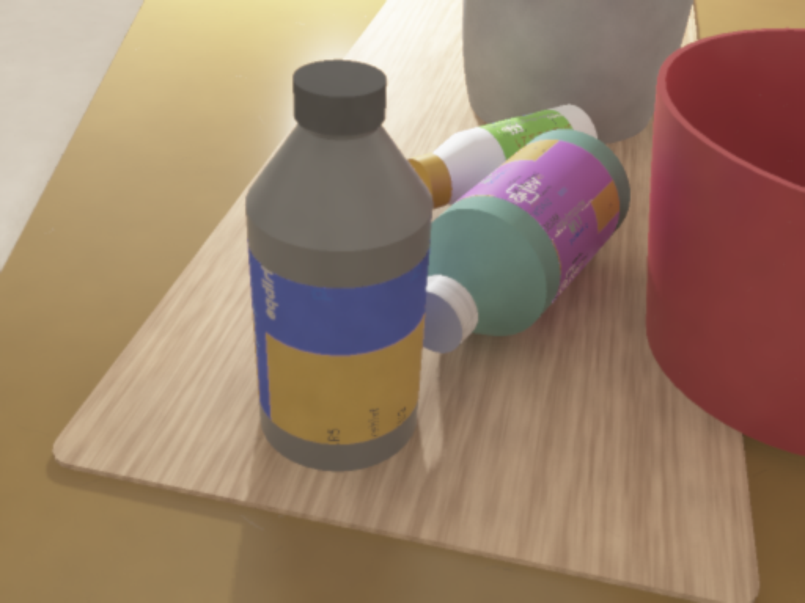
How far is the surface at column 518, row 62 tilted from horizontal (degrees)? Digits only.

86

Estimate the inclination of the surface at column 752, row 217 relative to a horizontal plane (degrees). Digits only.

82

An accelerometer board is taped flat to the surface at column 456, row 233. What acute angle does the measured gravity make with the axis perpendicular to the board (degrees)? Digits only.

40

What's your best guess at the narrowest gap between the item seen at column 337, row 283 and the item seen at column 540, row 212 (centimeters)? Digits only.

0.6

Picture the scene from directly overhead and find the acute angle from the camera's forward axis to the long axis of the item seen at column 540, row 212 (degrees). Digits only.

31

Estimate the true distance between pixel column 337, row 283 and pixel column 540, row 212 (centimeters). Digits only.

13.2

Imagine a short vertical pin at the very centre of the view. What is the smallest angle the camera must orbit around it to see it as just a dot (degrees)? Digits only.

53

